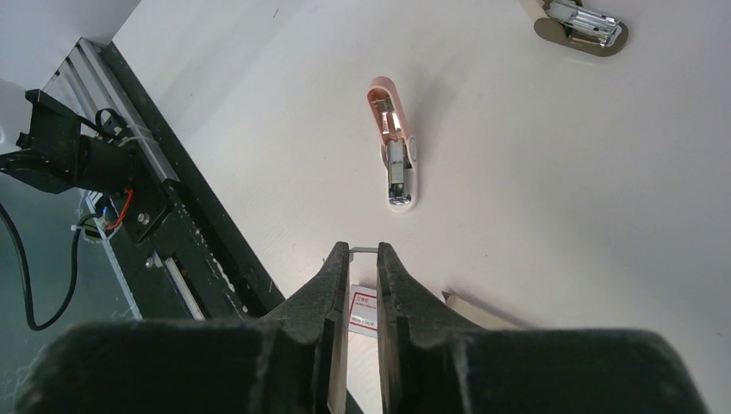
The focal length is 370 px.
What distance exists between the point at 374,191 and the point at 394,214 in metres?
0.030

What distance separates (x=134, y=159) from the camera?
470mm

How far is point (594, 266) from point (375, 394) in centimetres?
19.5

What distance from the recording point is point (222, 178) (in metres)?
0.421

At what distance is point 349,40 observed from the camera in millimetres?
388

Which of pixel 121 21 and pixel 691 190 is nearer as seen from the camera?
pixel 691 190

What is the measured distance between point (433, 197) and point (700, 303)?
19.0cm

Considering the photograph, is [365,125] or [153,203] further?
[153,203]

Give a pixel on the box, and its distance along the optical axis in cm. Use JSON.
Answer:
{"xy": [361, 313], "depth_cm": 30.5}

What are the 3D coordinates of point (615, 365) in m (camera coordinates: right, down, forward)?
(0.021, 0.014, 0.032)

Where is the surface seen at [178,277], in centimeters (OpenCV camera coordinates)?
(-21.4, 7.8, 41.3)

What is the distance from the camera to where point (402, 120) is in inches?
12.04

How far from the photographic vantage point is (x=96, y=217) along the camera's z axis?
1.613 ft

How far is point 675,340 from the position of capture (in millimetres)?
234

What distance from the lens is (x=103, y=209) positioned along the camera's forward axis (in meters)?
0.489

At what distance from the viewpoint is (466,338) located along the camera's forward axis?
0.033 metres

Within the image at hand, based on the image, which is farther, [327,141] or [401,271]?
[327,141]

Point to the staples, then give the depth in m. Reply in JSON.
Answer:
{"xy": [364, 248], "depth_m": 0.333}

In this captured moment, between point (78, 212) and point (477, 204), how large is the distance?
1.770 feet
